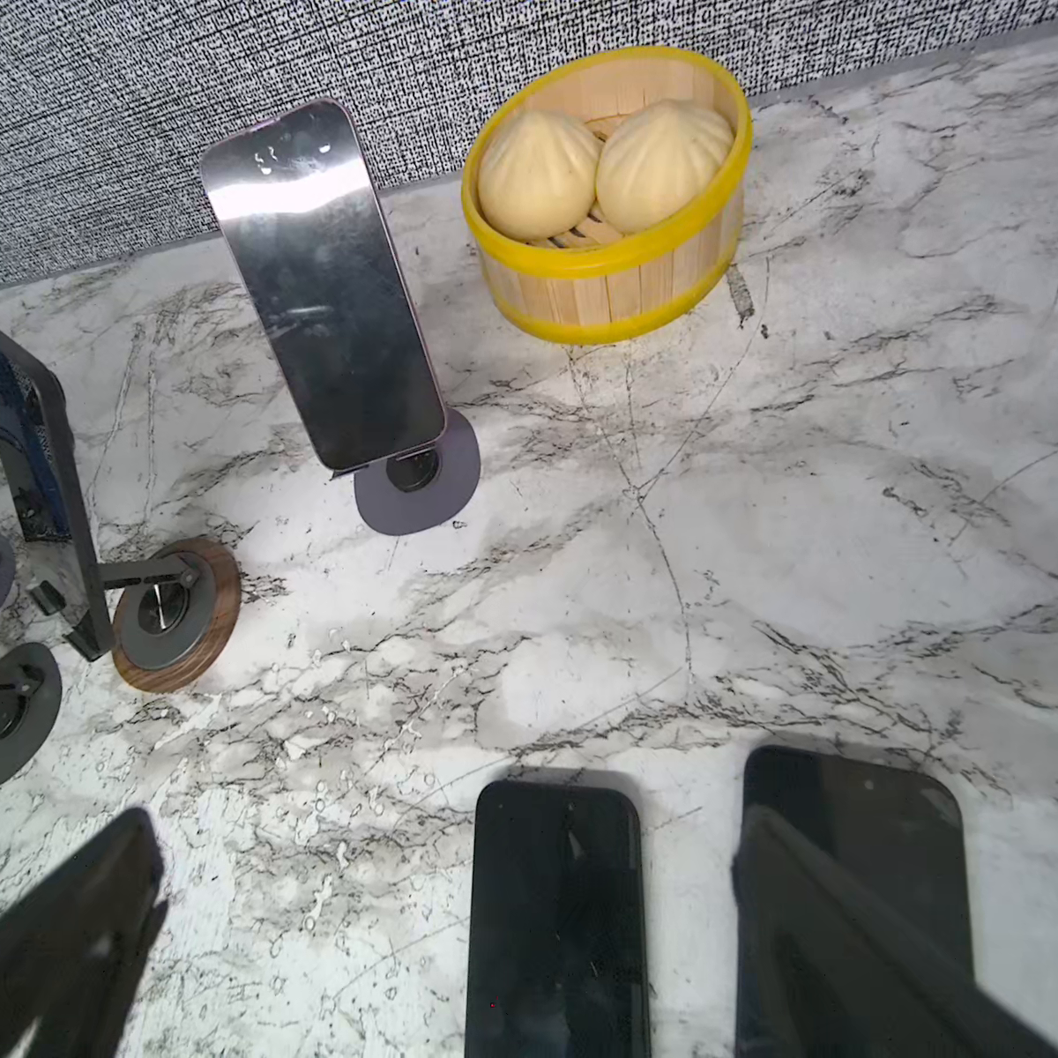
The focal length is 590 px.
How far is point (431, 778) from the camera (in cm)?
29.4
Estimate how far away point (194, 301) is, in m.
0.529
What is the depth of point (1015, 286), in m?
0.301
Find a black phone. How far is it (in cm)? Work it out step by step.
Position in the image: (555, 1001)
Edges: (470, 919), (643, 919)
Apparent size = 643 - 470 = 173 px
True size ~ 7.2 cm
Distance = focal length * true size / apparent size = 590 * 7.2 / 173 = 24.6 cm
